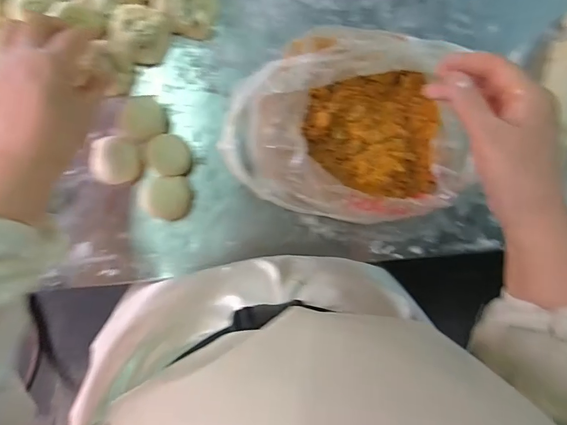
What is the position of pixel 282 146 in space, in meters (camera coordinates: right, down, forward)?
(0.000, -0.062, 0.359)

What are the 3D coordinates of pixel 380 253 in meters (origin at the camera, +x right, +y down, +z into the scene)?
(0.115, 0.048, 0.461)

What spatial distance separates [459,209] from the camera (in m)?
0.460

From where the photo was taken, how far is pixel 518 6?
44.3 cm

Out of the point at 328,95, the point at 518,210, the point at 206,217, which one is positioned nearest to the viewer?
the point at 518,210

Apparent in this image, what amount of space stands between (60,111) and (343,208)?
258mm

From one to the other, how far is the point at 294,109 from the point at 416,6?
8.29 inches

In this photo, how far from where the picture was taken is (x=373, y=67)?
0.374 meters

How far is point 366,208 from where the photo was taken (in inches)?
14.97

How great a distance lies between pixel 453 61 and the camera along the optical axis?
30.4 centimetres

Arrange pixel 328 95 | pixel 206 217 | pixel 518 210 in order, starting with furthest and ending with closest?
1. pixel 206 217
2. pixel 328 95
3. pixel 518 210

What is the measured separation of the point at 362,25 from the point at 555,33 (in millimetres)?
239

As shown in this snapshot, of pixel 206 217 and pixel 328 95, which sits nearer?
pixel 328 95

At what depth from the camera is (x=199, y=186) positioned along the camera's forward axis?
1.421ft

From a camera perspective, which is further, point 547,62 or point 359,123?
point 547,62

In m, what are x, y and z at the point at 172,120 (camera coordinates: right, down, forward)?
(-0.120, -0.100, 0.422)

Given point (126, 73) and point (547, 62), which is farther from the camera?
point (547, 62)

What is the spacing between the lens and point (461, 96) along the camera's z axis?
28.4 centimetres

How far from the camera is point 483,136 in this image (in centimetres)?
27.1

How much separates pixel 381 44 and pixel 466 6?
0.134 metres

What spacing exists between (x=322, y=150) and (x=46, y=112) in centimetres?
24.0

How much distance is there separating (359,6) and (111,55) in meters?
0.270

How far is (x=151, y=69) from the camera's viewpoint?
41.7cm
